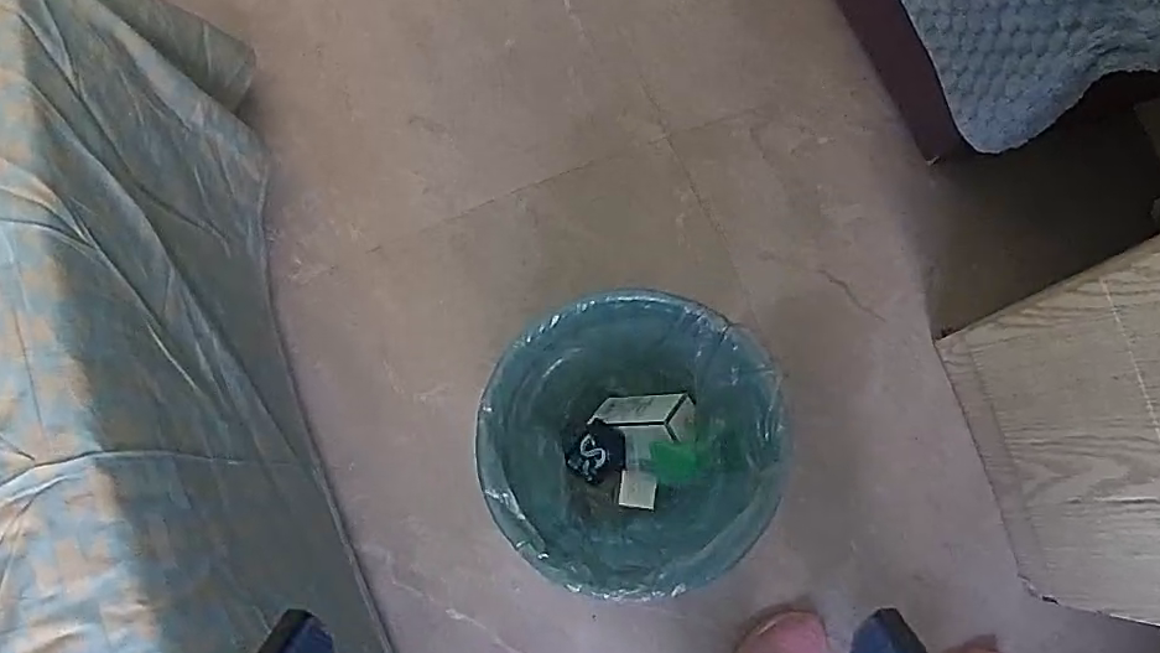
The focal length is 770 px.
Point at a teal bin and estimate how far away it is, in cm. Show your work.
Pixel: (634, 340)
Endpoints: (477, 444), (787, 444)
Size in pixels = 787 - 477 = 310 px
Real size ≈ 23.8 cm
Depth = focal length * real size / size in pixels = 770 * 23.8 / 310 = 59.1 cm
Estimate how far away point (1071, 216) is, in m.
0.861
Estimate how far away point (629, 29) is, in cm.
86.0
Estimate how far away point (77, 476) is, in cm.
39.2
